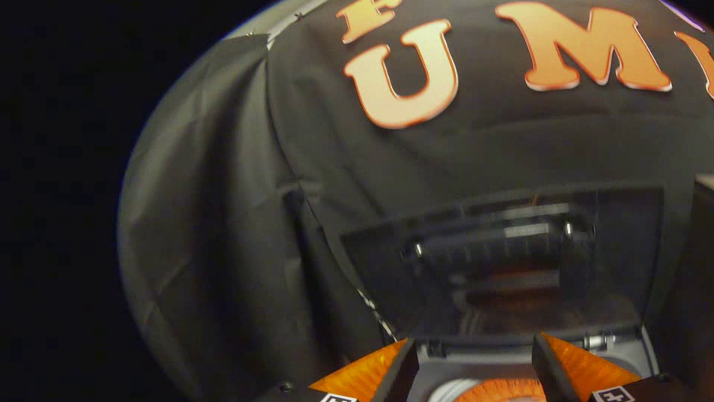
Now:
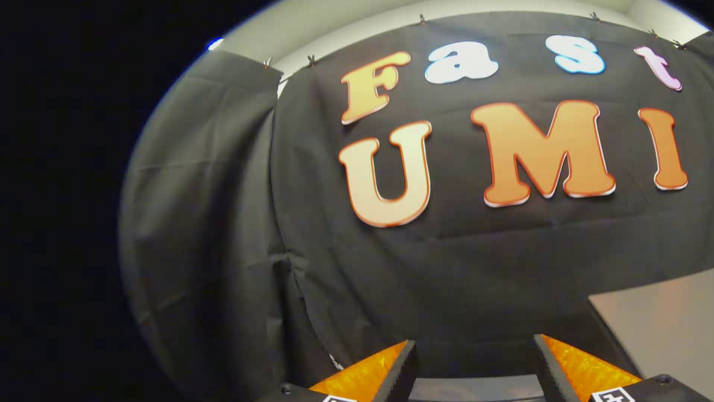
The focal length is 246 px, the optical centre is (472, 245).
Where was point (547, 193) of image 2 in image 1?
[600, 79]
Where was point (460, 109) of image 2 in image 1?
[480, 7]
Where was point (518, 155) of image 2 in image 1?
[558, 42]
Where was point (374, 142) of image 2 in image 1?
[384, 48]
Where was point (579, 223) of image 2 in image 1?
[640, 115]
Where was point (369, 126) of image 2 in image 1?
[376, 37]
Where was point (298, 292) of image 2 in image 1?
[315, 221]
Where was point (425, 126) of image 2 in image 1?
[443, 23]
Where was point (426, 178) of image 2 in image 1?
[451, 67]
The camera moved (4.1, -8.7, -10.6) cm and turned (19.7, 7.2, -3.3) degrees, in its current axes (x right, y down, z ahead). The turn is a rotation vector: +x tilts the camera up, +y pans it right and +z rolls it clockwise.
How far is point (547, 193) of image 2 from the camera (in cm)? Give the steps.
In image 1: (600, 79)
Lens distortion: too large to triangulate
Depth by eye: about 61.8 cm
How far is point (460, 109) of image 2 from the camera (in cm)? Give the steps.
In image 1: (480, 7)
Lens distortion: too large to triangulate
Depth by eye: about 62.6 cm
